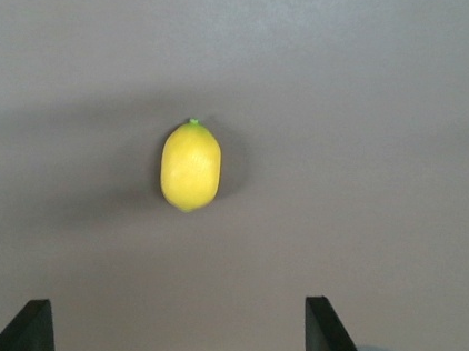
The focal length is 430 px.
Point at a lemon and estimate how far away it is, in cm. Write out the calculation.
Location: (191, 150)
Opposite edges: (188, 211), (193, 119)
Size in the image = √((193 − 188)² + (211 − 119)²) = 92 px
Actual size ≈ 9.4 cm
Depth = focal length × actual size ÷ size in the image = 430 × 9.4 ÷ 92 = 43.9 cm
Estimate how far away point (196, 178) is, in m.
0.418
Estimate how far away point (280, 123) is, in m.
0.466
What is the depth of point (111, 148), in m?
0.475
